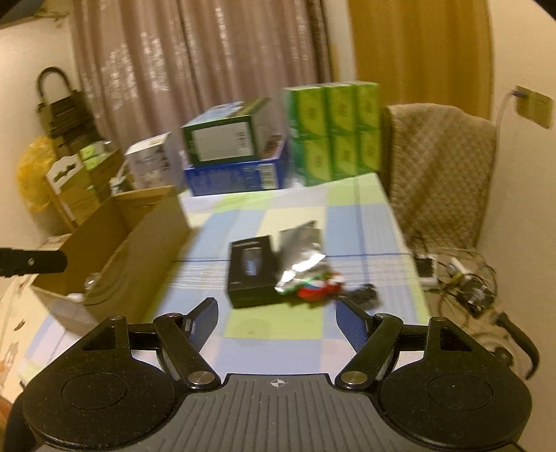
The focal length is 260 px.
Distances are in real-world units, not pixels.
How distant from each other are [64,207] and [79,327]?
1321mm

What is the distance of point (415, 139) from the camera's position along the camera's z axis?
0.669m

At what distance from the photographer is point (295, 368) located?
1.043 ft

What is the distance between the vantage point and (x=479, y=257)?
77.4cm

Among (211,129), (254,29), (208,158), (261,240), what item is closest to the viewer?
(261,240)

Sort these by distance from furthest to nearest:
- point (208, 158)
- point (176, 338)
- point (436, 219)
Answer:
point (436, 219) > point (208, 158) > point (176, 338)

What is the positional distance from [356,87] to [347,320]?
636 mm

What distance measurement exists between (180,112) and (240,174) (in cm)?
126.2

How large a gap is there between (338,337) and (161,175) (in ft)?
2.235

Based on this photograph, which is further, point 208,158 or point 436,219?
point 436,219

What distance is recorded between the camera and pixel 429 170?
709 mm

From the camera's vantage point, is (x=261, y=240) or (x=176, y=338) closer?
(x=176, y=338)

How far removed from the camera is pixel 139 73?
1.350 m

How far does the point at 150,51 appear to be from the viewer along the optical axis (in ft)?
4.079

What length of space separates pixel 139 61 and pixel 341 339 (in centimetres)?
197.6

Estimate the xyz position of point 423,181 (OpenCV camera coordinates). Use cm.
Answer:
(47.0, -19.2, 72.8)

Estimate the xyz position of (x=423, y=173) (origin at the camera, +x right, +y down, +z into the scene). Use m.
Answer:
(0.463, -0.215, 0.714)

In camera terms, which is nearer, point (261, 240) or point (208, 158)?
point (261, 240)

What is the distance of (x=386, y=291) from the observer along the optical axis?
0.392 metres

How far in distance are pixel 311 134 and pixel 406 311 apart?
1.533 ft

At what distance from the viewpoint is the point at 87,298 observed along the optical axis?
0.290 metres

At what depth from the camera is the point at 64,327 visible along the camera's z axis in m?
0.391

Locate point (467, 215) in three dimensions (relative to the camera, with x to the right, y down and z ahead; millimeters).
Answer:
(695, -92, 761)
